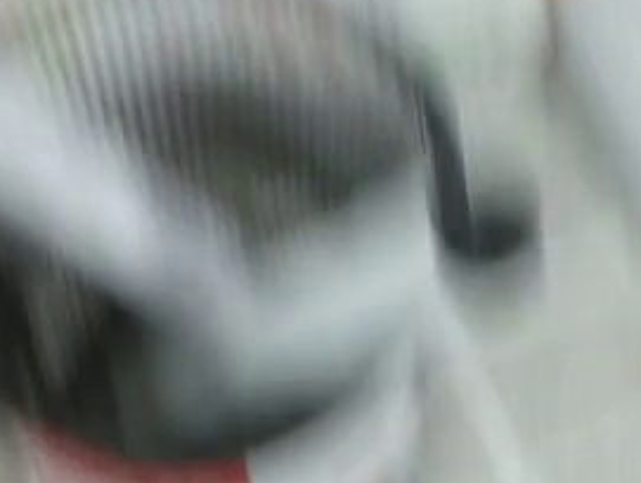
the spot at (585, 140) range from camera (mm) = 346
depth at the spot at (76, 188) (mm) = 234
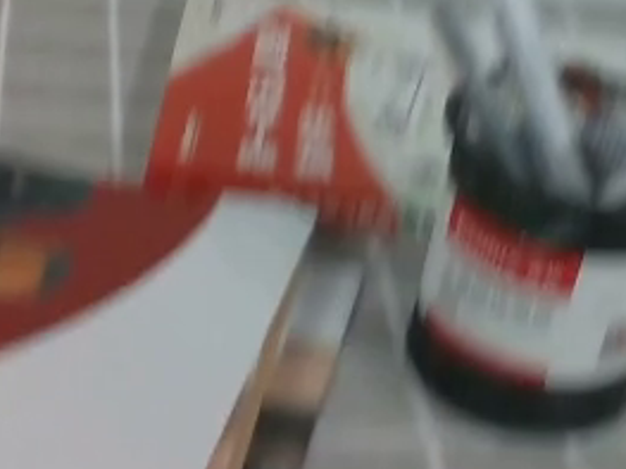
the spot at (372, 234) range from camera (mm) = 558
depth at the holder located at (529, 303) (mm) = 449
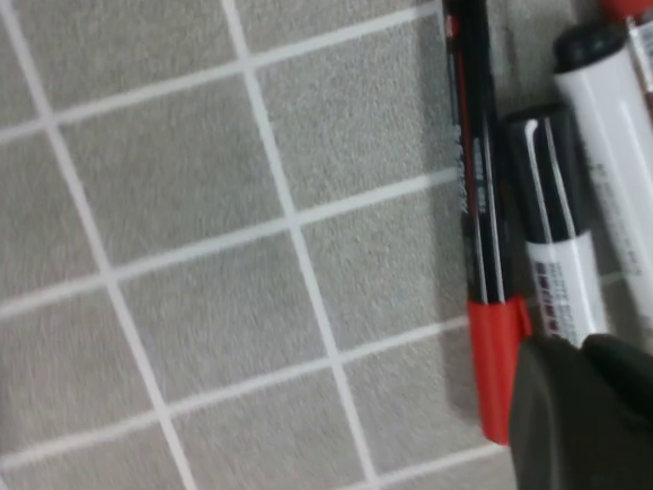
the pen located at (476, 178) range from camera (mm) = 162
depth at the spot at (64, 137) (mm) = 161
